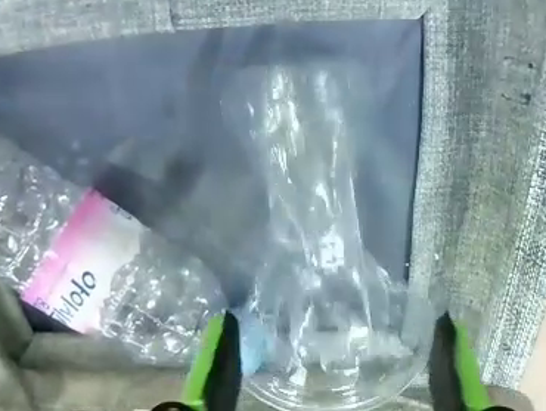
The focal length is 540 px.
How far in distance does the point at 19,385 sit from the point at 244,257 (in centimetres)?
15.3

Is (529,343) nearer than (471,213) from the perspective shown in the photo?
Yes

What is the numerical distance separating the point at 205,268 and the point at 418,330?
11.0 centimetres

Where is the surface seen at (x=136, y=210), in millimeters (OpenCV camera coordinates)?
(-64, 2, 244)

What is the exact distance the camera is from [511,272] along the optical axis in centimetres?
18.6

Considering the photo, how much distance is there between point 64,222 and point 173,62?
7.8 cm

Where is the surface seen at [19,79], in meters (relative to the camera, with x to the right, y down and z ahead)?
(-0.113, -0.056, 0.217)

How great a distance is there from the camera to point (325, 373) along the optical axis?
0.256 meters

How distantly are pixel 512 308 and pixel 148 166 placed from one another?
6.47 inches

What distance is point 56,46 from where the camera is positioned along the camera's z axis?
0.210 m

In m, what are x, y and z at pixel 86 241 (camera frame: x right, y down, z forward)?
(-0.075, 0.014, 0.207)

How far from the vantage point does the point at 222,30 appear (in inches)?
8.02

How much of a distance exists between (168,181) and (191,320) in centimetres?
6.2

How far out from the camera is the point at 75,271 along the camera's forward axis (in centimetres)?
20.6

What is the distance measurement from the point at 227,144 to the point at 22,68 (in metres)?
0.099

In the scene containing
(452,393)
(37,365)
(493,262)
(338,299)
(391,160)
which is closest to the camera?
(452,393)

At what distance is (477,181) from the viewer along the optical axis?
0.212 metres

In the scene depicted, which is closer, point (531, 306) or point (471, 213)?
point (531, 306)

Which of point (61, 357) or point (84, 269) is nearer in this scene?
point (84, 269)

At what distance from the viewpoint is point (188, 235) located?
0.250 meters

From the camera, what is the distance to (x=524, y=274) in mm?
179

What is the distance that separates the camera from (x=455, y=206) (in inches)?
8.98

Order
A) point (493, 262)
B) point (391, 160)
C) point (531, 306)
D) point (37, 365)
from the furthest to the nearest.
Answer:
point (37, 365), point (391, 160), point (493, 262), point (531, 306)
